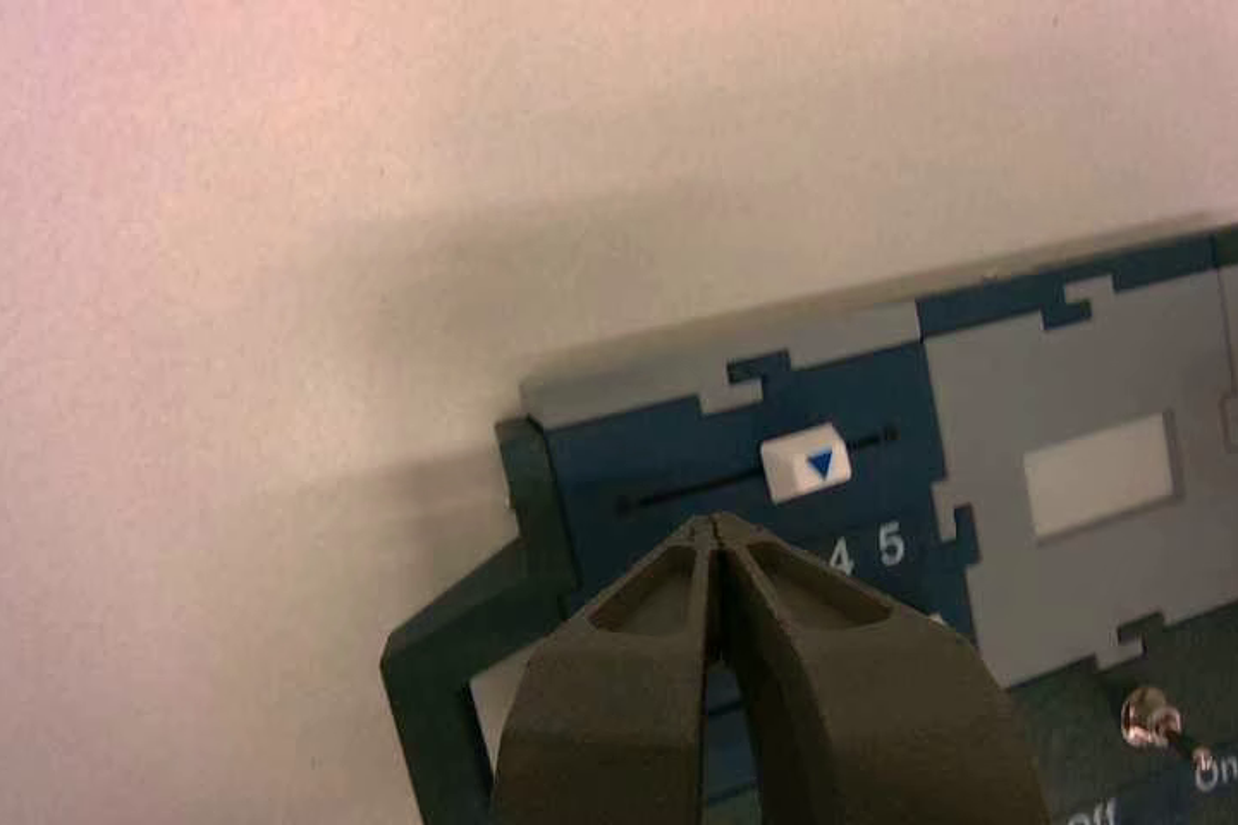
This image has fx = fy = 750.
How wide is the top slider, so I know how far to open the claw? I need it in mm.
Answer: 20 millimetres
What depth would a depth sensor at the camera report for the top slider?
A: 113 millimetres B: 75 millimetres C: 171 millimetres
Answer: C
